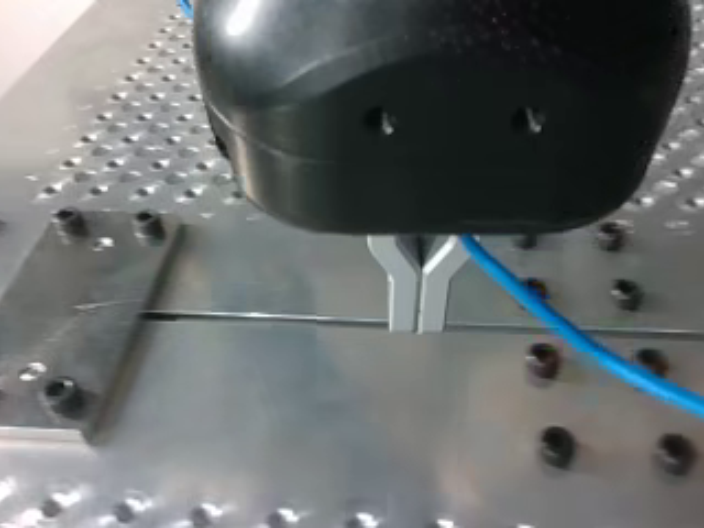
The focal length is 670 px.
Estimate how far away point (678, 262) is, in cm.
23.5
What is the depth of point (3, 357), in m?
0.209
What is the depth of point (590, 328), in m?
0.214
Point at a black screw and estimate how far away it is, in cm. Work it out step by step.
Location: (676, 454)
Opposite edges: (666, 472), (684, 436)
Size in pixels = √((684 - 666)² + (472 - 436)²) = 40 px
Actual size ≈ 1.0 cm
Distance from the camera = focal length × actual size / size in pixels = 670 × 1.0 / 40 = 16.8 cm
